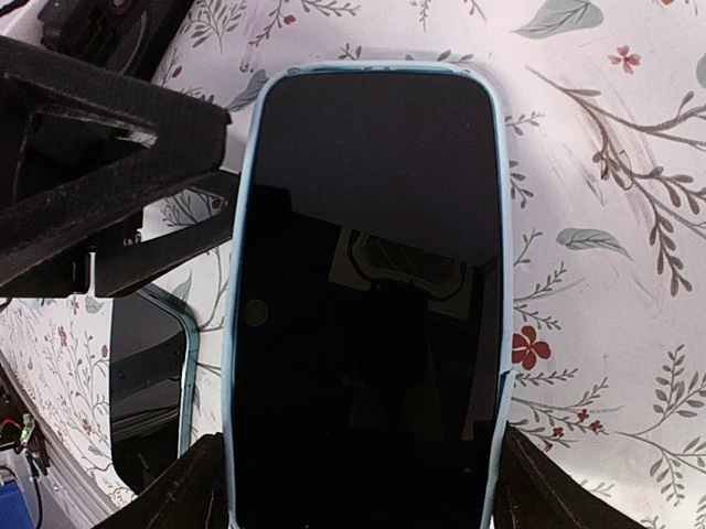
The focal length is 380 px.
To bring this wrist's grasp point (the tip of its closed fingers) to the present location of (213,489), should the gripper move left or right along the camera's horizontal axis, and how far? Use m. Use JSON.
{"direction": "left", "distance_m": 0.038}

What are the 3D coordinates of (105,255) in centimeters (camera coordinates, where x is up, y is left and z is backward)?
(0.3, 10.1, -13.0)

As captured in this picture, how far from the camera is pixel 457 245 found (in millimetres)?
97

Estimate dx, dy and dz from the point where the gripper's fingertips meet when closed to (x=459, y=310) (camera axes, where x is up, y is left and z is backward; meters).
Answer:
(0.040, -0.026, 0.000)

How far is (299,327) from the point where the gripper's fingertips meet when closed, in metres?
0.039

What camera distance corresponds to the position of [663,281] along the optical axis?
89mm

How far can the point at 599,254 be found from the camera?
9.8 centimetres

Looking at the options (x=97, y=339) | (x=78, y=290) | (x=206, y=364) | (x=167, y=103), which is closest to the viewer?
(x=167, y=103)

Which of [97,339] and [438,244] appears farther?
[97,339]

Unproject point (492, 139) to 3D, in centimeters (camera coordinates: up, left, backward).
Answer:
(3.5, -3.9, -9.9)

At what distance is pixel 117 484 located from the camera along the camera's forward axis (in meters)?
0.223

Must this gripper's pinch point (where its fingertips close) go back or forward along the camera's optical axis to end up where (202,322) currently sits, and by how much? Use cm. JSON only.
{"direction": "forward", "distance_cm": 7.2}

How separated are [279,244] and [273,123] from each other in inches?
1.50

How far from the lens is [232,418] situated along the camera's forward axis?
0.091 metres

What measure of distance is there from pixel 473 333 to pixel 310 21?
0.454ft

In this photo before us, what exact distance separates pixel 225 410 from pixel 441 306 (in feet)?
0.210

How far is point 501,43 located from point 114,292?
0.562 feet

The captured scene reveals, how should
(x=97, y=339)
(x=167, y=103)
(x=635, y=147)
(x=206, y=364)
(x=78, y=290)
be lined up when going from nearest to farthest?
(x=167, y=103) < (x=635, y=147) < (x=78, y=290) < (x=206, y=364) < (x=97, y=339)

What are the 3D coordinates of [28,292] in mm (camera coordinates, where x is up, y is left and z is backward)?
(-10, 106, -90)

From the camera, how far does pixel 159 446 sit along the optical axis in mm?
177

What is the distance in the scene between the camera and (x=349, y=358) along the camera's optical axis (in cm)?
9.5

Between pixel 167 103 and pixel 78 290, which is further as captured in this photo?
pixel 78 290

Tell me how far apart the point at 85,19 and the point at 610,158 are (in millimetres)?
192

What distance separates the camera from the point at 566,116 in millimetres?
100

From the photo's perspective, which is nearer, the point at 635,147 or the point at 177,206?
the point at 635,147

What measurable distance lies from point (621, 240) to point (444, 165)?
60 mm

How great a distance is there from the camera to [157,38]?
17.1 cm
